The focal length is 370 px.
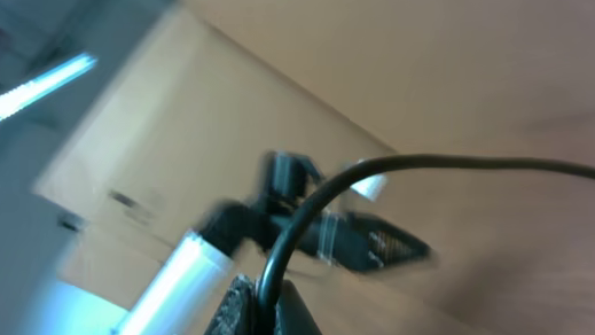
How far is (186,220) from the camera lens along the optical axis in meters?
1.038

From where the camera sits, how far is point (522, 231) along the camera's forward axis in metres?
0.615

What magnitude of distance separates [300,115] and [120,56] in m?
3.248

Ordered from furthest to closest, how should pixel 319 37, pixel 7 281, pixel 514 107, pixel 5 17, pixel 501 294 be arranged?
pixel 7 281, pixel 5 17, pixel 319 37, pixel 514 107, pixel 501 294

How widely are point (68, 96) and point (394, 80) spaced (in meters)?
3.755

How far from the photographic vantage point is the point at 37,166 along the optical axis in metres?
3.470

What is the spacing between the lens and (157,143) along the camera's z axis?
1035mm

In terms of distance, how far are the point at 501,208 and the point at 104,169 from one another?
945 mm

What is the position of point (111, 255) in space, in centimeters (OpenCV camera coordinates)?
(-50.1, 23.6, 97.3)

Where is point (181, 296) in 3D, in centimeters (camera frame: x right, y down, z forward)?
(-13.6, 15.1, 43.1)

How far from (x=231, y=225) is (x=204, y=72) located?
75.2cm

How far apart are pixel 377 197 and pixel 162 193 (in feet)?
2.029

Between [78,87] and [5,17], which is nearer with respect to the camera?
[5,17]

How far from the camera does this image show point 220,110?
3.570 ft

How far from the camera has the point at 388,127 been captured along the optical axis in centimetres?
97.8

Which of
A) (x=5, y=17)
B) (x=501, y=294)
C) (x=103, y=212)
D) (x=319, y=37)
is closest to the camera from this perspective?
(x=501, y=294)

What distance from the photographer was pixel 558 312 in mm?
502

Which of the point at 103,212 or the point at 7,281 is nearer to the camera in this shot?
the point at 103,212

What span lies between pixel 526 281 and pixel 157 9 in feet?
13.404

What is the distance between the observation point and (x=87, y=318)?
3.507 m

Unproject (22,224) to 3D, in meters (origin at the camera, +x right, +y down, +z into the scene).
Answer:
(-2.668, 0.552, 3.423)

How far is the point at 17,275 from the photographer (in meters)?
3.395

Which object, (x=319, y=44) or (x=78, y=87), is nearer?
(x=319, y=44)
